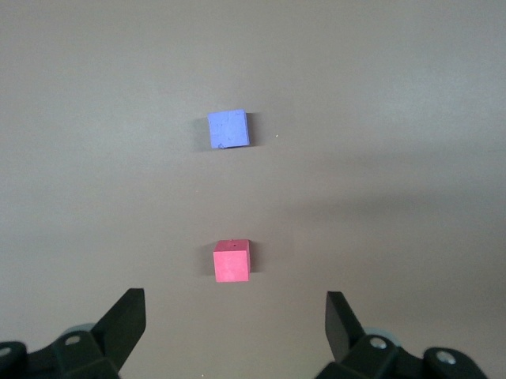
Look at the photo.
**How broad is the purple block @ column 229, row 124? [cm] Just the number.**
6

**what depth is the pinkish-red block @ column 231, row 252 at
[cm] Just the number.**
55

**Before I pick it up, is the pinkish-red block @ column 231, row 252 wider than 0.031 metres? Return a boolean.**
true

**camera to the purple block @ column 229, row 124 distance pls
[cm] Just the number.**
51

